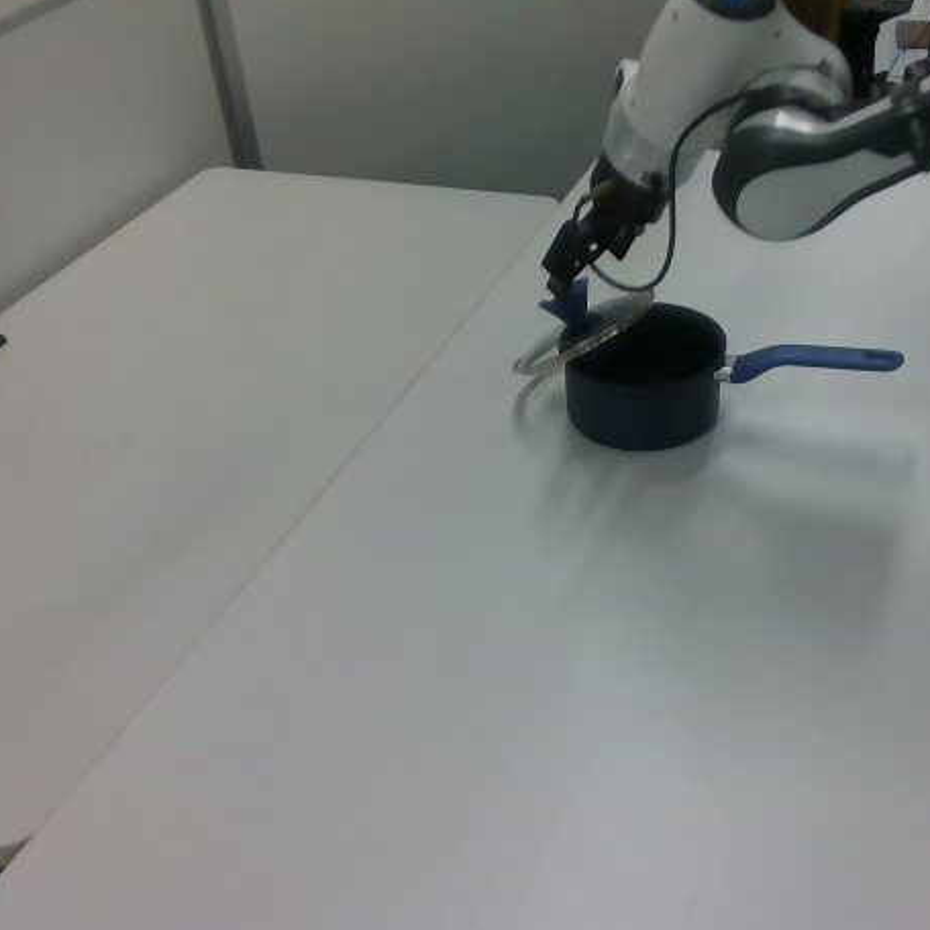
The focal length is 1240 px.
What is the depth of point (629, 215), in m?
1.117
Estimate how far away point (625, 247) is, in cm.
124.9
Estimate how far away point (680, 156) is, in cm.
104.5
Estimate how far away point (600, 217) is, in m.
1.131
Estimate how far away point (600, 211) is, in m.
1.127
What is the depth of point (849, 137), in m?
0.916
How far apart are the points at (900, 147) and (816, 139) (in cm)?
6.1
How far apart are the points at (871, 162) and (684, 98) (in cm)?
16.3
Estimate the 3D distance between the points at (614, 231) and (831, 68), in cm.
24.9
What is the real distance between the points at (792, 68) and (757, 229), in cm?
13.1
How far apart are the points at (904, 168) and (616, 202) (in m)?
0.272
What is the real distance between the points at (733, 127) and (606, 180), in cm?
14.9
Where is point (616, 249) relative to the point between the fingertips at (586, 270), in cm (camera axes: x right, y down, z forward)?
3.2, -2.4, 1.9
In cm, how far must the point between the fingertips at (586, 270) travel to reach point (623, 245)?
4.6
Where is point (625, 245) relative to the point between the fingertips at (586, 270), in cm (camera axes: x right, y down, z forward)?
3.9, -2.6, 0.7
